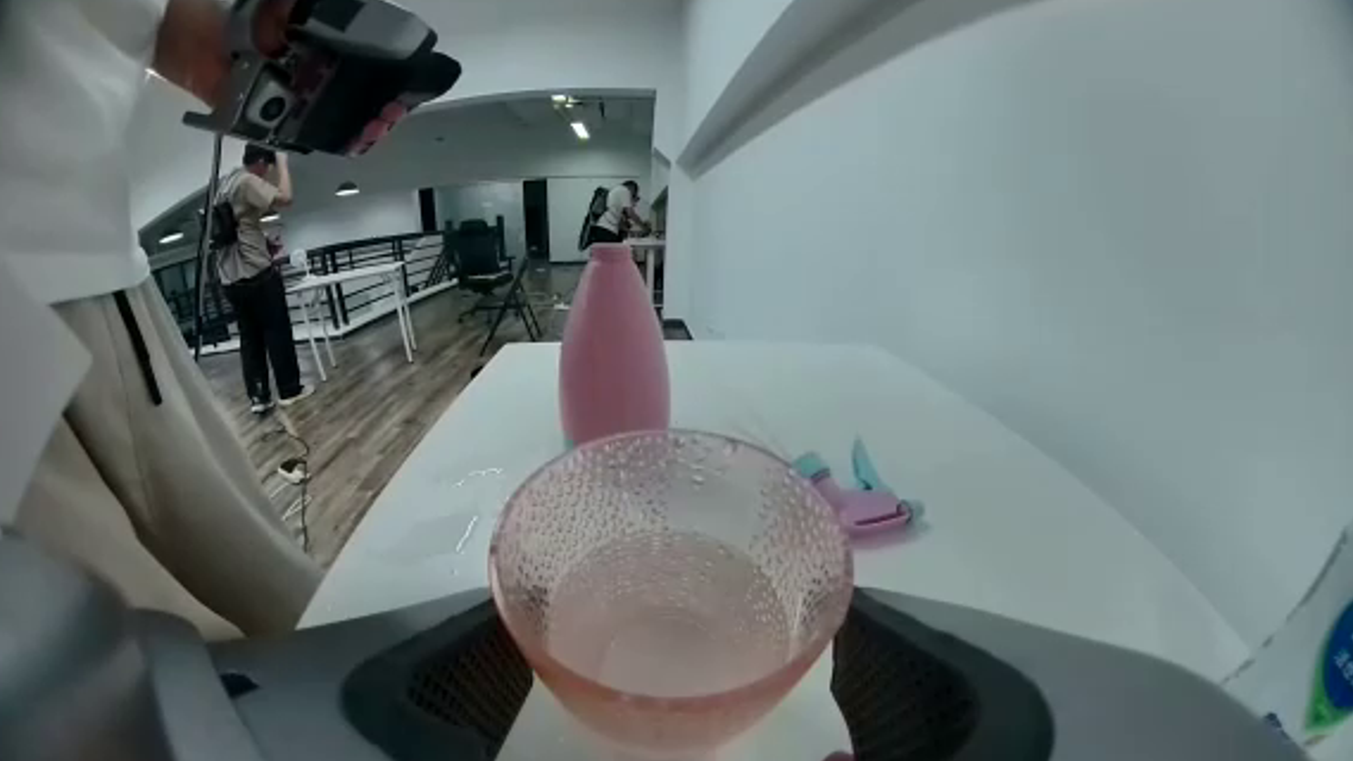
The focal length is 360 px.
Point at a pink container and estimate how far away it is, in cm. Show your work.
Location: (617, 388)
Endpoints: (563, 346), (662, 338)
Span in pixels = √((662 - 563)² + (346 - 338)²) = 99 px
Physical span ≈ 7.0 cm
Depth = focal length · physical span / span in pixels = 360 · 7.0 / 99 = 25.5 cm
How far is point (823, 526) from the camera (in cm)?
7.9
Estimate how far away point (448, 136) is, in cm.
365.7
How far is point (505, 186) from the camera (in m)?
4.158
